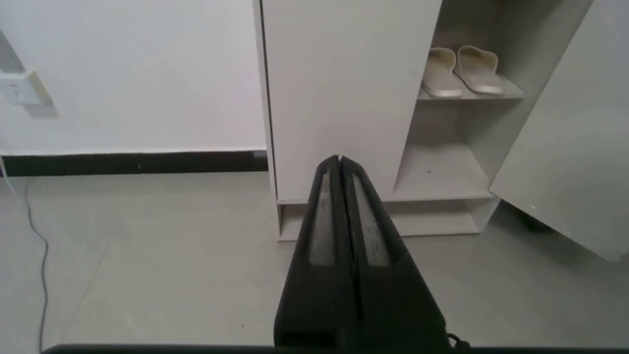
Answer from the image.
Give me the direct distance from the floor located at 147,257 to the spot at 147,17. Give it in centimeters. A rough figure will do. 56
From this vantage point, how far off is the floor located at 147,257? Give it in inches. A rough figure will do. 31
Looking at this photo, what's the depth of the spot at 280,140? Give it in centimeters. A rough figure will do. 59
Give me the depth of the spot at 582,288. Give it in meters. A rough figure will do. 0.77
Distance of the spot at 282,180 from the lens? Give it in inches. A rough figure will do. 26
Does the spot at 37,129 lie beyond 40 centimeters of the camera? yes
